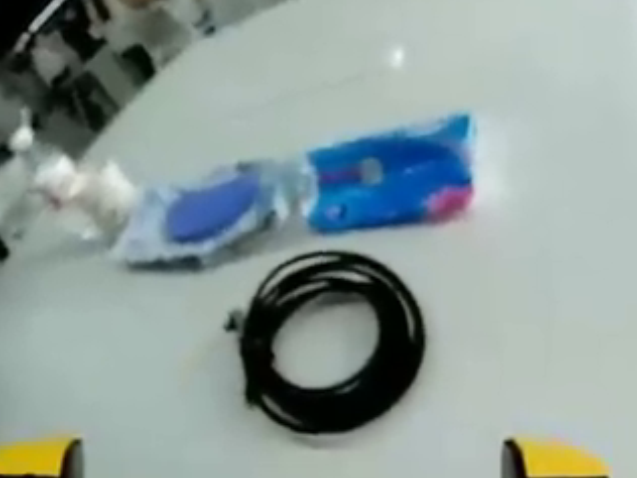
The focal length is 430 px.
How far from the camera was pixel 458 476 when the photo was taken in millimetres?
164

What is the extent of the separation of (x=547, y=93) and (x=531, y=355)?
0.234 m

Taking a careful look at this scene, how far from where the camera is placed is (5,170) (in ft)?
5.889

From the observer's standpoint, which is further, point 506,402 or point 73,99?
point 73,99

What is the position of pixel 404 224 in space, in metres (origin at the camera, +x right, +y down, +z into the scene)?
(0.058, -0.010, 0.286)

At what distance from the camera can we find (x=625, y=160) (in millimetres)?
232

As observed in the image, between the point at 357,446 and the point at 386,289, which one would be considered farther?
the point at 386,289

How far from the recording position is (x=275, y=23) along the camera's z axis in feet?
2.788

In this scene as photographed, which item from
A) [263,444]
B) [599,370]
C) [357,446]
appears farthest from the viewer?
[263,444]

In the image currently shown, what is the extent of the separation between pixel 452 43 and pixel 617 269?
0.342 m

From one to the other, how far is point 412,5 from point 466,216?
1.517ft

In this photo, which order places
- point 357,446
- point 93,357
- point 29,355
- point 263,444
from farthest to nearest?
point 29,355 > point 93,357 > point 263,444 > point 357,446

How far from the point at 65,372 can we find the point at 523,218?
40.6cm

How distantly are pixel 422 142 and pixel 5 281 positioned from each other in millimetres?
718

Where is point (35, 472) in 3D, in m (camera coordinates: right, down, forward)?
(-0.063, 0.053, 0.070)

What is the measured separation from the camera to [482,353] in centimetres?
20.2

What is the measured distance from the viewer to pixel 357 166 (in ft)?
1.049

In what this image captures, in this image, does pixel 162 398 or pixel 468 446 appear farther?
pixel 162 398

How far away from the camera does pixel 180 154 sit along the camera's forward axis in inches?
21.97

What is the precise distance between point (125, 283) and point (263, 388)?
23.8cm

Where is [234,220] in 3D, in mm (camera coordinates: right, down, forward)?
(-71, -16, 357)

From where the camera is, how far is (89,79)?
3830mm

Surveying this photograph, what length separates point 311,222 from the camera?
31.6 cm
